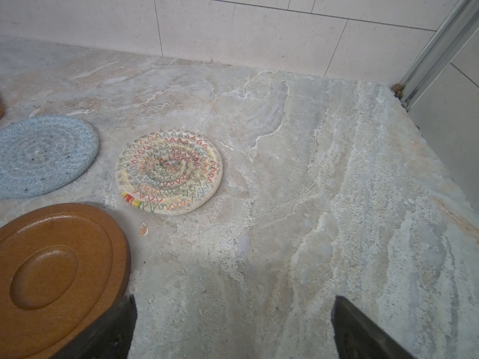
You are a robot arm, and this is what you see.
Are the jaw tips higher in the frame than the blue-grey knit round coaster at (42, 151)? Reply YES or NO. NO
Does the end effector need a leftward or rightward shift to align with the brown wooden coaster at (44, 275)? left
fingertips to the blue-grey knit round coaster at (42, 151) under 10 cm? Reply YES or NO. NO
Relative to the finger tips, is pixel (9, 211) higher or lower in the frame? higher
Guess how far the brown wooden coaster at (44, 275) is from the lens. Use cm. approximately 14.3 cm
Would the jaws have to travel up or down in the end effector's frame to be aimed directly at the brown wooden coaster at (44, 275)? down
